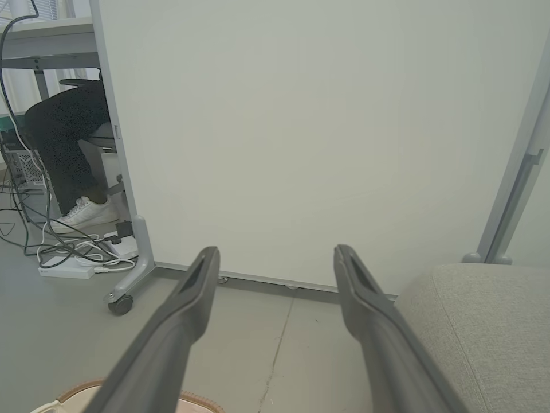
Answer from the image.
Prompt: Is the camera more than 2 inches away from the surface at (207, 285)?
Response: yes

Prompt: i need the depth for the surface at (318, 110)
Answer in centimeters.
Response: Roughly 64.0 centimeters.

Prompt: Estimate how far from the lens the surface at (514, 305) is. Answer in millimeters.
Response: The depth is 340 millimeters.

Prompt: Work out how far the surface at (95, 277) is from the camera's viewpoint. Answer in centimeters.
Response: Looks like 94.7 centimeters.

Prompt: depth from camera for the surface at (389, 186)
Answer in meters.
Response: Looks like 0.680 meters.

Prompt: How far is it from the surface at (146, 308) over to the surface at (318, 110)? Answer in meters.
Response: Straight line: 0.719 meters.

